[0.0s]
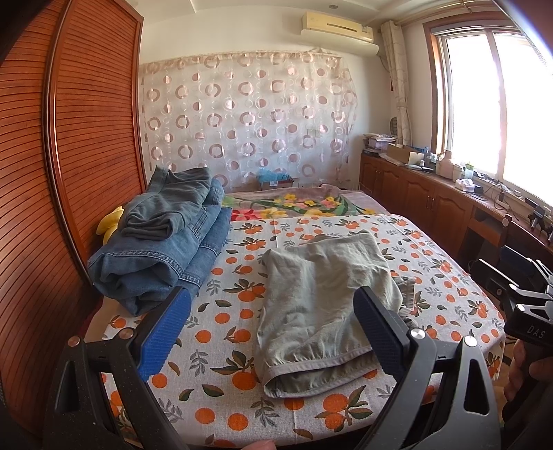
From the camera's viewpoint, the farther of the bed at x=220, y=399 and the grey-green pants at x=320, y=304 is the grey-green pants.
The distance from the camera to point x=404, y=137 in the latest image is 5.5ft.
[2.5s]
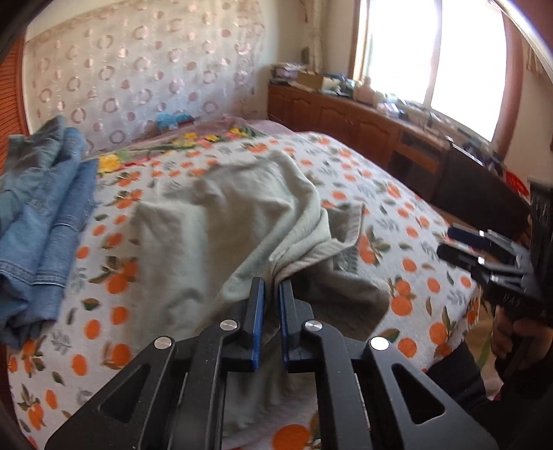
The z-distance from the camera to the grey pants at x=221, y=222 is 0.7ft.
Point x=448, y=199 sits 2.0ft from the camera.
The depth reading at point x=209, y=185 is 0.8ft.
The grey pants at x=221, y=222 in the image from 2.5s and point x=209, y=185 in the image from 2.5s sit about 0.2ft from each other.
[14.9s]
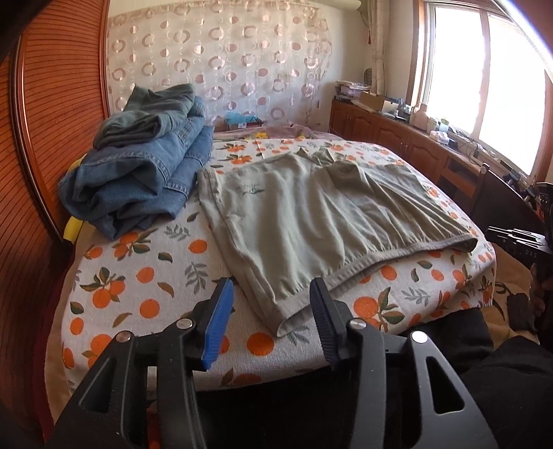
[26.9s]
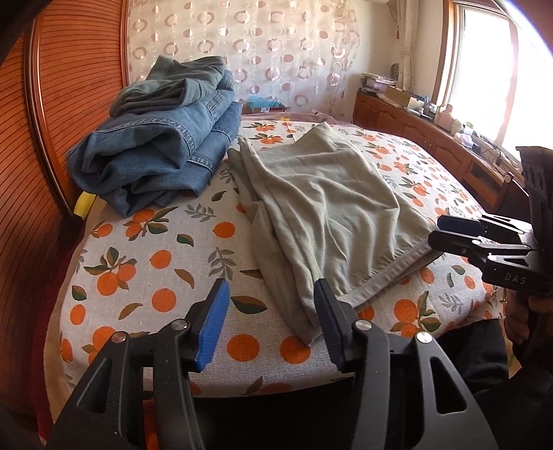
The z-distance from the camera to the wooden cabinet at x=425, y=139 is 3.8ft.
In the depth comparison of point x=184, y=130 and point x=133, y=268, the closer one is point x=133, y=268.
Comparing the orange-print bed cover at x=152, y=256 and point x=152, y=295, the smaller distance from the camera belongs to point x=152, y=295.
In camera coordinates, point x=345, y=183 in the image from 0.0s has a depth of 7.3ft.
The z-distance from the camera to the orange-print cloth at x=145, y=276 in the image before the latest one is 0.6ft.
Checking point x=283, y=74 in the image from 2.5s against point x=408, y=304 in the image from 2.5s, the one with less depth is point x=408, y=304 in the image from 2.5s.
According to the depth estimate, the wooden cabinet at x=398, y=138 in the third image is 4.4ft from the camera.
